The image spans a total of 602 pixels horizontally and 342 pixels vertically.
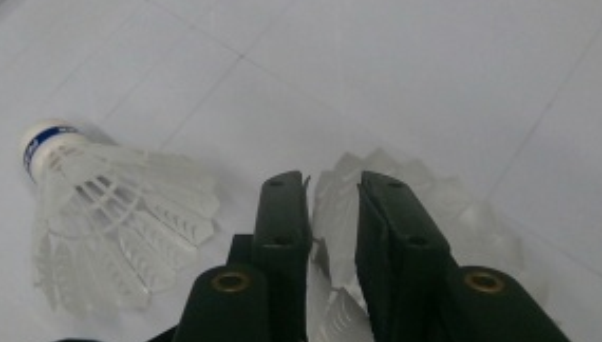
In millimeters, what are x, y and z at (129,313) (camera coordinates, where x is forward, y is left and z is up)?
(167, 64, -53)

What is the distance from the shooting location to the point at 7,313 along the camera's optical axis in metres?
0.170

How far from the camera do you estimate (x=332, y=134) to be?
0.624 feet

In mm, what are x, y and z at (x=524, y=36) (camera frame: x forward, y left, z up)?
(202, -96, 57)

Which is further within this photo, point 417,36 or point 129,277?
point 417,36

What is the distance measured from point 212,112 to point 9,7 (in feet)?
0.408

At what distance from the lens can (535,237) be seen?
16.8 centimetres

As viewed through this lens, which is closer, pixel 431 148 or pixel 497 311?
pixel 497 311

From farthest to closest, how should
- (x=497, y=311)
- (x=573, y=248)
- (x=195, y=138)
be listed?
(x=195, y=138) → (x=573, y=248) → (x=497, y=311)

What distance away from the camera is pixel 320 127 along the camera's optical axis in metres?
0.192

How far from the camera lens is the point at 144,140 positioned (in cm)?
19.4

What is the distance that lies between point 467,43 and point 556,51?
0.120 ft

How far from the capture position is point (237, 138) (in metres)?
0.192

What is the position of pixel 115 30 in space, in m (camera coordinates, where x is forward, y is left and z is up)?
(0.219, 0.088, 0.066)

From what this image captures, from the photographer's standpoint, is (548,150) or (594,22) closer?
(548,150)

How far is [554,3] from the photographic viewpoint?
0.682 ft

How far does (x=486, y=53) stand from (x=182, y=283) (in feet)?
0.516

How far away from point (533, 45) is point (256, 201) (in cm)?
13.5

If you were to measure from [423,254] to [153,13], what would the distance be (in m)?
0.192

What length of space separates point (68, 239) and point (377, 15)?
6.40 inches

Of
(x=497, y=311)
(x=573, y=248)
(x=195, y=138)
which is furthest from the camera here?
(x=195, y=138)

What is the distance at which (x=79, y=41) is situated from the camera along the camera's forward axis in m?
0.218

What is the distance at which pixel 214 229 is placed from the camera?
0.581 ft
